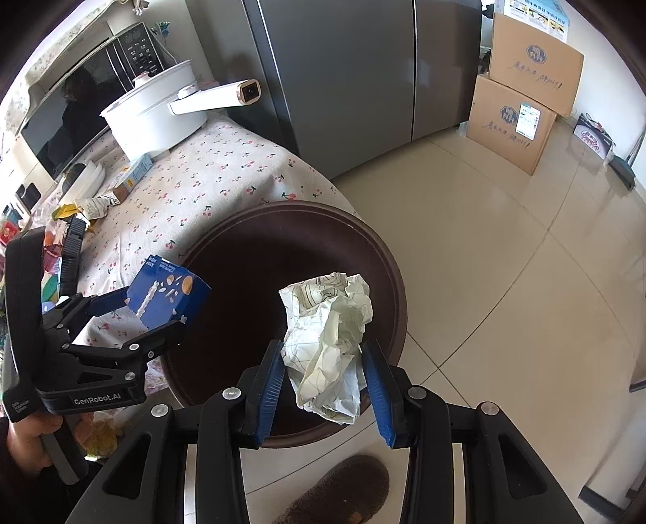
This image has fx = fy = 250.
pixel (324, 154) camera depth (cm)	55
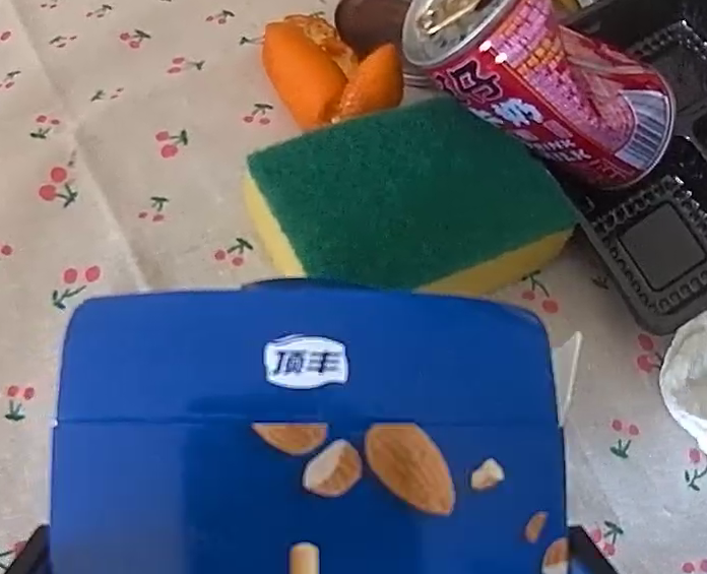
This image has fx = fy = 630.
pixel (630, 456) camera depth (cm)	18
